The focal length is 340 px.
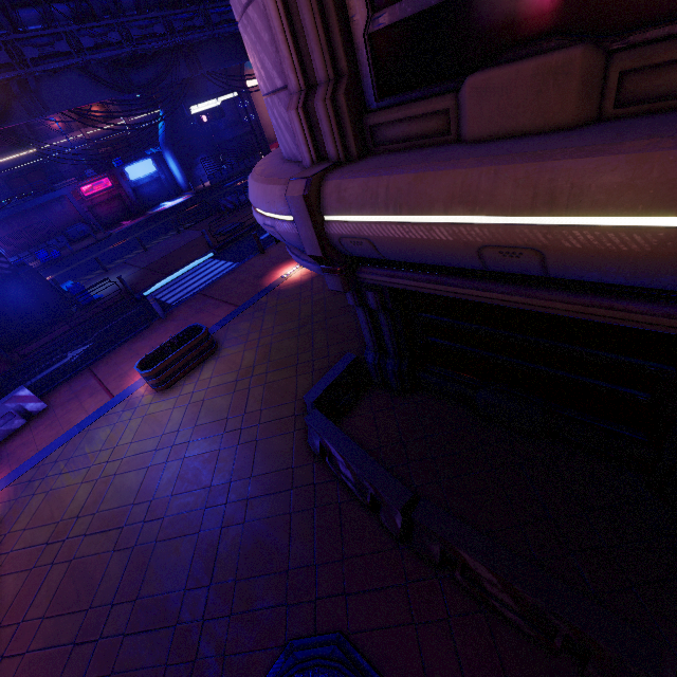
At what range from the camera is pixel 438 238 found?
3.55 metres

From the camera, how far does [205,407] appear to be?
28.9 feet

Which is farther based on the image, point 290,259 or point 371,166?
point 290,259

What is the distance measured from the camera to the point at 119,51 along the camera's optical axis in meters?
16.9

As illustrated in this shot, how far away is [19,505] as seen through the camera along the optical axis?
7988 millimetres

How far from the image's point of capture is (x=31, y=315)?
1645 cm

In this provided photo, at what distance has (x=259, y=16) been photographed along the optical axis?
178 inches

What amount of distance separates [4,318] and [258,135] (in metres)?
37.4

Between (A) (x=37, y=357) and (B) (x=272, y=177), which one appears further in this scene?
(A) (x=37, y=357)

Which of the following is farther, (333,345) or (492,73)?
(333,345)

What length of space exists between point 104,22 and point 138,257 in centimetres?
1200

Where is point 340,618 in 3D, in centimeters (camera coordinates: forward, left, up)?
(461, -2, -381)

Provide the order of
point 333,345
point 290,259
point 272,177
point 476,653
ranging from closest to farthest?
1. point 476,653
2. point 272,177
3. point 333,345
4. point 290,259

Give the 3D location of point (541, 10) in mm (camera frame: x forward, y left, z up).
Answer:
(2953, -1767, 2865)

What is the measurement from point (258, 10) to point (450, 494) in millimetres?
7481

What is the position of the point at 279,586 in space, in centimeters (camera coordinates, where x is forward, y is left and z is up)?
(512, 89, -375)

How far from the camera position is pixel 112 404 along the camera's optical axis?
10109 millimetres

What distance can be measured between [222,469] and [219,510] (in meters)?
0.90

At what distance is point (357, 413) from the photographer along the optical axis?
23.9 feet

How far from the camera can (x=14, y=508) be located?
7957 millimetres

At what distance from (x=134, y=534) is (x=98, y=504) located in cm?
154

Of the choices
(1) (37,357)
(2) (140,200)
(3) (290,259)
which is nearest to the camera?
(1) (37,357)

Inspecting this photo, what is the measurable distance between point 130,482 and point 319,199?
7384 millimetres
